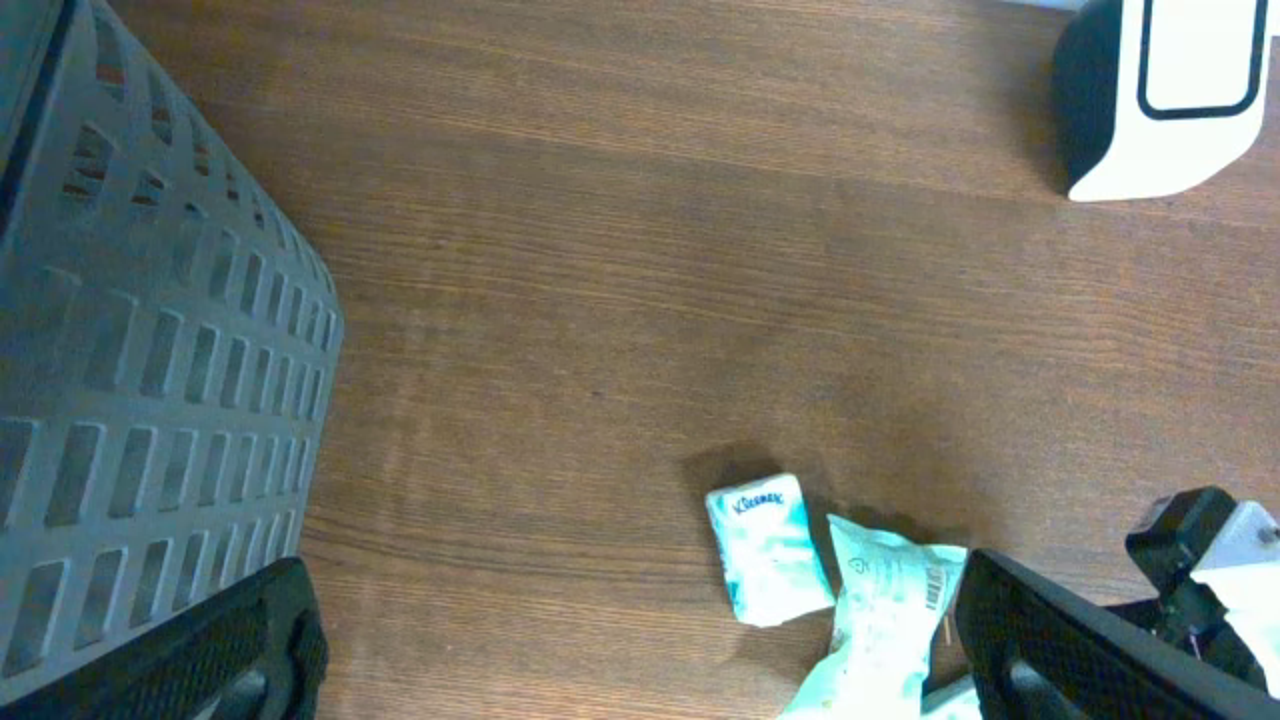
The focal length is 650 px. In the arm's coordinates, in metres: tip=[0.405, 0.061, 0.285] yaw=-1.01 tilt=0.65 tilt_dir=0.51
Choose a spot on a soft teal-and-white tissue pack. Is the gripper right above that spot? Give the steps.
Soft teal-and-white tissue pack: pixel (775, 579)
Where the gripper would land: (619, 513)
Gap right in the picture ≈ 0.084 m
Gap up in the picture ≈ -0.033 m
Picture right, in the arm's axes = (cos(yaw), sin(yaw)) = (cos(-1.01), sin(-1.01)) = (0.532, -0.847)
Picture up, in the arm's axes = (-sin(yaw), cos(yaw)) = (0.847, 0.532)
Move = gap right * picture right + gap up * picture up = 0.084 * (0.532, -0.847) + (-0.033) * (0.847, 0.532) = (0.017, -0.089) m
Goal = tip + move = (0.405, 0.061) + (0.017, -0.089) = (0.422, -0.028) m
Length of the move = sqrt(0.017^2 + (-0.089)^2) = 0.091 m
Lined up (within 0.02 m)? 0.091 >= 0.02, so no
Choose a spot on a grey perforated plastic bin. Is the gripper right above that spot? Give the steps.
Grey perforated plastic bin: pixel (171, 317)
Where the gripper would land: (619, 513)
Gap right in the picture ≈ -0.153 m
Gap up in the picture ≈ 0.069 m
Picture right, in the arm's axes = (cos(yaw), sin(yaw)) = (cos(-1.01), sin(-1.01)) = (0.532, -0.847)
Picture up, in the arm's axes = (-sin(yaw), cos(yaw)) = (0.847, 0.532)
Move = gap right * picture right + gap up * picture up = -0.153 * (0.532, -0.847) + 0.069 * (0.847, 0.532) = (-0.023, 0.166) m
Goal = tip + move = (0.405, 0.061) + (-0.023, 0.166) = (0.382, 0.227) m
Length of the move = sqrt((-0.023)^2 + 0.166^2) = 0.168 m
Lined up (within 0.02 m)? 0.168 >= 0.02, so no
